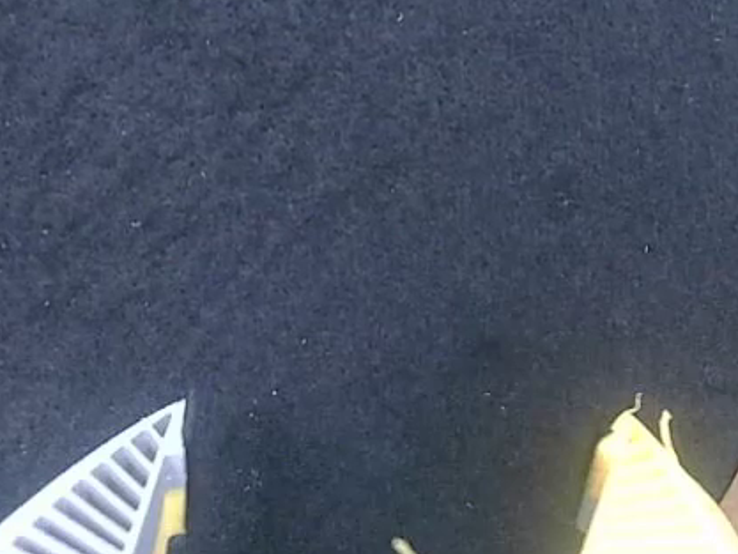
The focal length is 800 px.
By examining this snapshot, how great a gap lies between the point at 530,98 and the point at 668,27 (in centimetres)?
5.0

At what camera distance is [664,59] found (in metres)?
0.224

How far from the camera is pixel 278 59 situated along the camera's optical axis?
0.599ft

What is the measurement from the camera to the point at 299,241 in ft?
0.574

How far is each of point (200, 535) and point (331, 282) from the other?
2.34 inches

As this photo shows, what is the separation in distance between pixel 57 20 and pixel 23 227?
0.149 ft

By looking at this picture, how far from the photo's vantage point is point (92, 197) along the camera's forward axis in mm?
160

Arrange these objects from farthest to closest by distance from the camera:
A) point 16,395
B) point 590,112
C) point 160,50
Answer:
point 590,112
point 160,50
point 16,395

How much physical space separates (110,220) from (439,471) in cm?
8.8

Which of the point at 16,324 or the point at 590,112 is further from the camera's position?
the point at 590,112

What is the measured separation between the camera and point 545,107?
20.7cm

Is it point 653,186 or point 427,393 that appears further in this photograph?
point 653,186

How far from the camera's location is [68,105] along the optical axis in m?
0.163

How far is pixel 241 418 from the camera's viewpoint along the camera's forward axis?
162mm

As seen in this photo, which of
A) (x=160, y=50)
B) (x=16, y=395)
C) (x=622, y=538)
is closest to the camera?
(x=622, y=538)

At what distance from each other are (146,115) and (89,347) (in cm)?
5.1

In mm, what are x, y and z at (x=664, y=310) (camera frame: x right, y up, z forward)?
(72, -8, 206)

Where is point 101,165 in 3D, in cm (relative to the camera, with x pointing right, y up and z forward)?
(-5.5, 2.3, 16.2)

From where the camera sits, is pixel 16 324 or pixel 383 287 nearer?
pixel 16 324

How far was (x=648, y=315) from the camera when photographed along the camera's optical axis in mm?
204

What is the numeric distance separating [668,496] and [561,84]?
0.125 metres

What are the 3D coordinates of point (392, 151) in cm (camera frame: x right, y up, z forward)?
(0.5, 2.9, 18.8)

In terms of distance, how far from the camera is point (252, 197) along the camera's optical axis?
17.3cm
